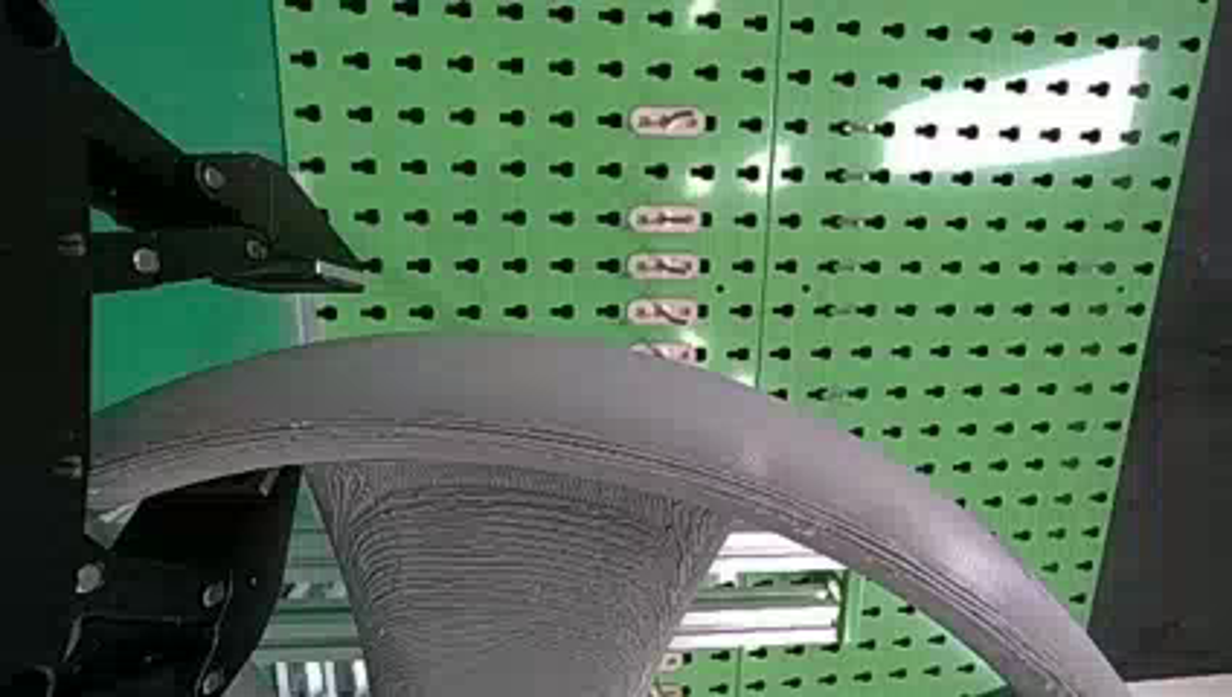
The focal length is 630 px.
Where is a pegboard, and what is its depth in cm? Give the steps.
Pixel: (925, 172)
Opposite edges: (318, 310), (1152, 310)
Span in the image = 1152 − 318 = 834 px
Physical span ≈ 97.5 cm
Depth = focal length × physical span ÷ span in the image = 630 × 97.5 ÷ 834 = 73.7 cm
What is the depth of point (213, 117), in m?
0.551
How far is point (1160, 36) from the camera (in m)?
0.698
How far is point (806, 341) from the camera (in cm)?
71.7
